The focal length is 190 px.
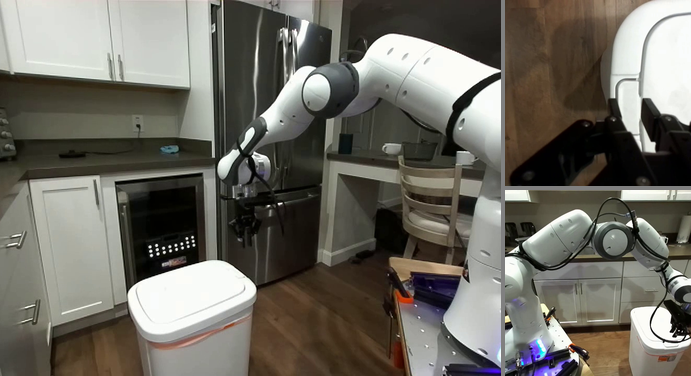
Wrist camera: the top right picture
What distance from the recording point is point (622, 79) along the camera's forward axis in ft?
0.92

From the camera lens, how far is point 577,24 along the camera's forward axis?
0.81 m

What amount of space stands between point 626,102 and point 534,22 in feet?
2.21

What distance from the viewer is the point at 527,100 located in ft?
2.79

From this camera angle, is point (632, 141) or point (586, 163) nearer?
point (632, 141)

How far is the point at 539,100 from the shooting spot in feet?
2.81

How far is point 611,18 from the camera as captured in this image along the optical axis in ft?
2.67

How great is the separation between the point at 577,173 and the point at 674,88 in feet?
0.69

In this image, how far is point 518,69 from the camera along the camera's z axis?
0.82m

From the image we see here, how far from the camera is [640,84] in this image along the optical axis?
0.28m

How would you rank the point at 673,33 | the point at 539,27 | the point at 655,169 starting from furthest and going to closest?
the point at 539,27 → the point at 673,33 → the point at 655,169

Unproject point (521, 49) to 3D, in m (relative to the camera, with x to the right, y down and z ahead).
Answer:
(-0.326, -0.186, 0.811)

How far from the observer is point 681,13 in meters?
0.26

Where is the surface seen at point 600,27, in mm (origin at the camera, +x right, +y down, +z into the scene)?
(10, -282, 818)

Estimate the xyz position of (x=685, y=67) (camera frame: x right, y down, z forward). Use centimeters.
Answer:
(12.5, -3.7, 27.1)

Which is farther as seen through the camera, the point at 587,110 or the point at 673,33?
the point at 587,110

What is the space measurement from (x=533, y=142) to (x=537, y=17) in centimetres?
55.9

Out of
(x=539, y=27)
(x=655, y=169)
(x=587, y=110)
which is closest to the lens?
(x=655, y=169)

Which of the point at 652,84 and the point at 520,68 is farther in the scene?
the point at 520,68

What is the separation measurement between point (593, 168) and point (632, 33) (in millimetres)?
826

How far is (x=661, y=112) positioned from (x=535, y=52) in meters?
0.68

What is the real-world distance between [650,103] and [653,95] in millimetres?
125

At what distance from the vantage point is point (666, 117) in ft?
0.43
